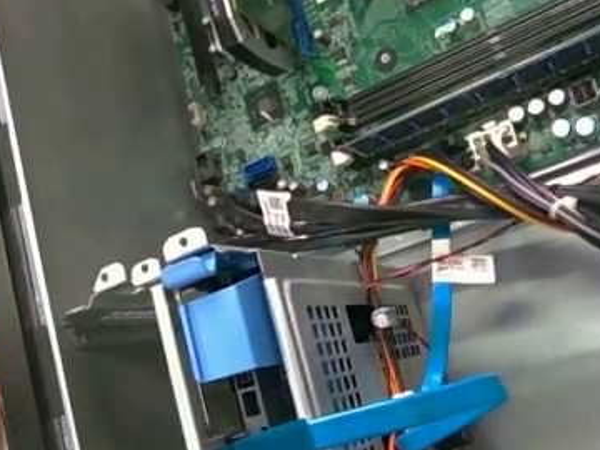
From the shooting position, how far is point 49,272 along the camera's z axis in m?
0.24

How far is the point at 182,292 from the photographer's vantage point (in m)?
0.22

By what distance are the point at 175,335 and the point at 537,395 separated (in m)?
0.18

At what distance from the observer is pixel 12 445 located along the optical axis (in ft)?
0.72

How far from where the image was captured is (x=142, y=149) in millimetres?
344

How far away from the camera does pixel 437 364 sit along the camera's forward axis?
0.26 metres

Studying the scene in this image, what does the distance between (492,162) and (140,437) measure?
7.21 inches

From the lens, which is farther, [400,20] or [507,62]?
[400,20]

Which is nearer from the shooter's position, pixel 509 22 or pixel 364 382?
pixel 364 382

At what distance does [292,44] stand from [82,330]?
17.9cm

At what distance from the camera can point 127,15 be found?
0.38 m

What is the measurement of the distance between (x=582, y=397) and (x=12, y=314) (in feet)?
0.81

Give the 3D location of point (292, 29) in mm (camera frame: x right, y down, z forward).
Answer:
(-4, -101, 352)

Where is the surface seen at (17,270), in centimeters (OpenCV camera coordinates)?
(-10.0, 1.6, 23.2)

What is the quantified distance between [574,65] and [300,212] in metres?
0.13

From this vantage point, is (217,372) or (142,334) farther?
(142,334)

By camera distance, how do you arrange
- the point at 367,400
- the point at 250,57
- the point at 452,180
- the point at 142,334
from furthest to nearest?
the point at 250,57 > the point at 142,334 > the point at 452,180 > the point at 367,400

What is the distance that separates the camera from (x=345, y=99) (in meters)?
0.34

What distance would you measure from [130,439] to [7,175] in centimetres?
11.4

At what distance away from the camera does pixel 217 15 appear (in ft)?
1.02

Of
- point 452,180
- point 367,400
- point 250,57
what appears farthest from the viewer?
point 250,57

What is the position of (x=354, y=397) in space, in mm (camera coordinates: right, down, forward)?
(19, 62, 233)

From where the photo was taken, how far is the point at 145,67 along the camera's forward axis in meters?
0.38
